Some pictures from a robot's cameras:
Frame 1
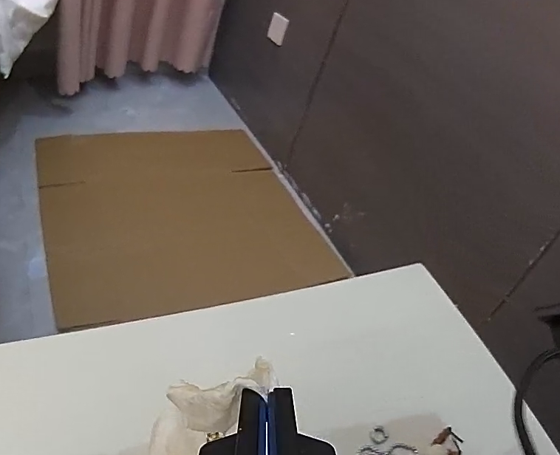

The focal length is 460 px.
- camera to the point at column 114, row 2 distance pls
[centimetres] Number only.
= 129.4
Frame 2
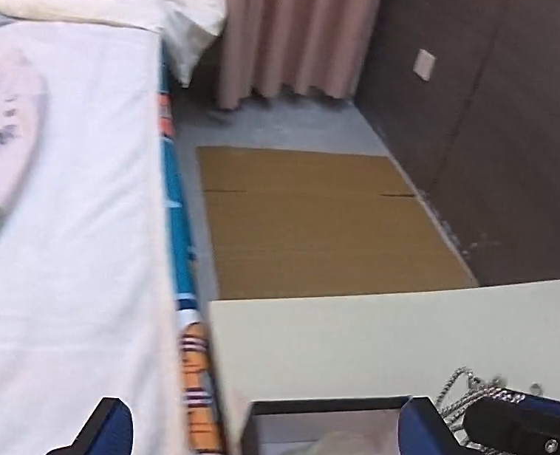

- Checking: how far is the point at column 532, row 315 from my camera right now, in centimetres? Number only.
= 43.8
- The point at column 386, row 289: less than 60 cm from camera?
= No.
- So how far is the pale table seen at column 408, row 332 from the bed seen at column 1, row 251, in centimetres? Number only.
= 37.7
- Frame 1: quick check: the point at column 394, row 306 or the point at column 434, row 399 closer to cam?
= point at column 434, row 399
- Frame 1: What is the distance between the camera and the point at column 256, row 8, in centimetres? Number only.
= 142.2
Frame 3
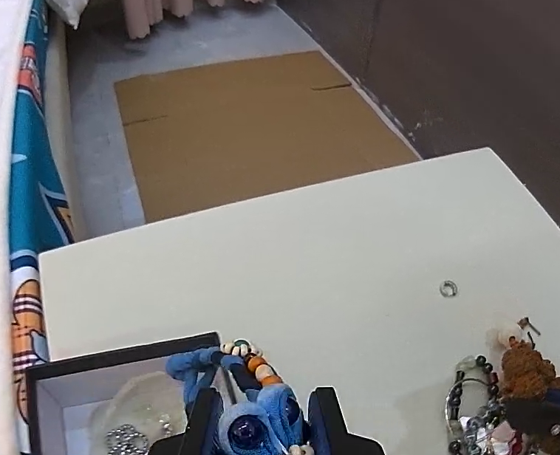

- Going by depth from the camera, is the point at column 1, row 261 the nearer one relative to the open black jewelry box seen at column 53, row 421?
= No.
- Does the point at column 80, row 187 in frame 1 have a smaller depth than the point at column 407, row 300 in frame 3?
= No.
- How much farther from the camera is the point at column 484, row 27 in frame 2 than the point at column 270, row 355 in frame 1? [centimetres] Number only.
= 78.7
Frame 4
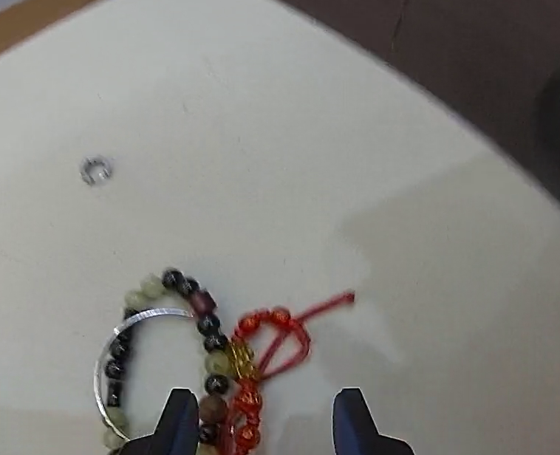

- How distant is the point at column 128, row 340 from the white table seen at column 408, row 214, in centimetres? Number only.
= 12.4
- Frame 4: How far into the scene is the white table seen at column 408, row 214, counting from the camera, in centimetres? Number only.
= 19.0
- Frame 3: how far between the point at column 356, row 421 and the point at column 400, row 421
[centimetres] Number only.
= 2.9
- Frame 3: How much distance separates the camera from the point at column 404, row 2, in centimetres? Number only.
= 102.7
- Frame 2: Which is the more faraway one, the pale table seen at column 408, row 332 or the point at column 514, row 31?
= point at column 514, row 31
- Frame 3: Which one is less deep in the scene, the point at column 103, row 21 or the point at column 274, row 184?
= point at column 274, row 184
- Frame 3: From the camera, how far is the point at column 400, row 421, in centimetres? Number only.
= 25.8
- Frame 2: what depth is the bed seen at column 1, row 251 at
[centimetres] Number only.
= 36.0
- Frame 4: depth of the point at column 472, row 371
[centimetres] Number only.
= 15.5
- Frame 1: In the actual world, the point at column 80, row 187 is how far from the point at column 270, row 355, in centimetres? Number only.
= 92.6
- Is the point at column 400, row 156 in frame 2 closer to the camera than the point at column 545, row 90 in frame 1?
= No.
